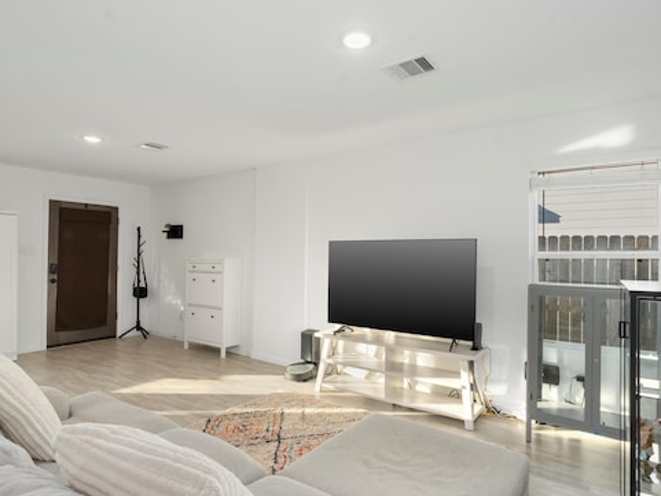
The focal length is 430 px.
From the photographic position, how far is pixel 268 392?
4.13 metres

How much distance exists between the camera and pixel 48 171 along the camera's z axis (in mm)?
5999

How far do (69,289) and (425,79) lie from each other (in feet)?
19.3

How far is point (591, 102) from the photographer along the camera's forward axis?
304 centimetres

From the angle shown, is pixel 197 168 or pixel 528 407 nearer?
pixel 528 407

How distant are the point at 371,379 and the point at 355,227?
1.58m

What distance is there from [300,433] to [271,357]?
88.0 inches

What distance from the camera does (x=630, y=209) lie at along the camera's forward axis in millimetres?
3110

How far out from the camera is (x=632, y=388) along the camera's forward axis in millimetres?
1693

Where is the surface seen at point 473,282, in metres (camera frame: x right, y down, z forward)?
(1.15, 0.28, 3.39)

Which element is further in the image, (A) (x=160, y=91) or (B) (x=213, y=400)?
(B) (x=213, y=400)

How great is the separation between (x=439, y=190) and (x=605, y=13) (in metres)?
2.13

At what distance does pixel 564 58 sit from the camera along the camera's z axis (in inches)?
93.7

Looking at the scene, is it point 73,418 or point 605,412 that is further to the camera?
point 605,412

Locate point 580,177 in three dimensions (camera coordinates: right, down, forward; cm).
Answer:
(195, -54, 324)

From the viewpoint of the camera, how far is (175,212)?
22.4 ft

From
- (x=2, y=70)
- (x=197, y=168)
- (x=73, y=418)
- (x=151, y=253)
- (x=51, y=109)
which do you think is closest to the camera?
(x=73, y=418)

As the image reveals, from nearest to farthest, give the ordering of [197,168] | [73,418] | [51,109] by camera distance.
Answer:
1. [73,418]
2. [51,109]
3. [197,168]

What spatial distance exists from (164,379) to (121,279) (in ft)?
9.72

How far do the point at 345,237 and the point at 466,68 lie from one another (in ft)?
7.91

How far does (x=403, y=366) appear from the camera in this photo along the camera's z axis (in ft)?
12.5

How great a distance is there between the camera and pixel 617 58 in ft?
7.79

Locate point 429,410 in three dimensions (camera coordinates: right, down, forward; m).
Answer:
(0.81, 1.32, 3.43)
